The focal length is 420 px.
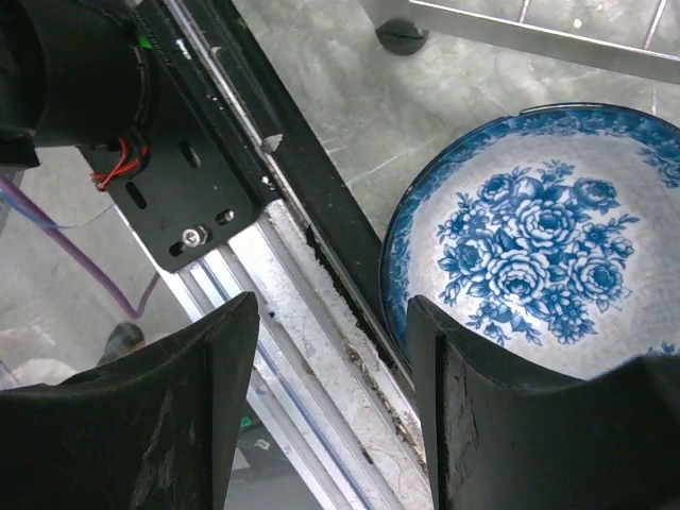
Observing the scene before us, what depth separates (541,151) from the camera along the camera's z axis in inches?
6.25

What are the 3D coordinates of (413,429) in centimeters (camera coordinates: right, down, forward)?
(3.8, 10.1, 23.7)

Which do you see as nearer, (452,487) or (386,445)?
(452,487)

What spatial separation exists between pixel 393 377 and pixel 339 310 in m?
0.049

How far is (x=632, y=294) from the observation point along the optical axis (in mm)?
172

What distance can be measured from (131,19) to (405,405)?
237 millimetres

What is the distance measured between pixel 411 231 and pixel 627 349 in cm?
10.8

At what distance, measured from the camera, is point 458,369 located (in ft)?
0.263

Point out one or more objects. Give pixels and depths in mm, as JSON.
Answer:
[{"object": "black bracket", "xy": [191, 181], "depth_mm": 211}]

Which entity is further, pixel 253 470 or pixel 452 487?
pixel 253 470

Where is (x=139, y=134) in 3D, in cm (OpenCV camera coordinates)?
(-10.3, -5.8, 20.5)

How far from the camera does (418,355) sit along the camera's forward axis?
0.121 m

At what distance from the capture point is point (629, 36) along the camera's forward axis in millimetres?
165

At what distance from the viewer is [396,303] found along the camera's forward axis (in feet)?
0.519

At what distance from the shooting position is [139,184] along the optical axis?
0.218 m

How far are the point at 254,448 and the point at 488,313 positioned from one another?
7.32 inches

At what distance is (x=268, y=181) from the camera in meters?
0.212

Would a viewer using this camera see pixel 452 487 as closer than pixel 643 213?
Yes
